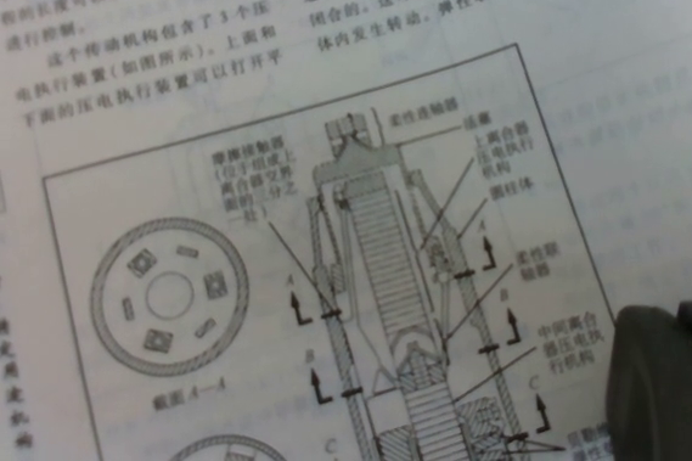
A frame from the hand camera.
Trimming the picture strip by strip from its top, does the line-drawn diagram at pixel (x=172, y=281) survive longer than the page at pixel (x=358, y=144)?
yes
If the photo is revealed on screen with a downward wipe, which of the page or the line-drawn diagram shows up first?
the page
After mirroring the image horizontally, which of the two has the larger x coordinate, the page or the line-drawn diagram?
the line-drawn diagram
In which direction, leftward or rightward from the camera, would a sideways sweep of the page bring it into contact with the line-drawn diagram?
leftward
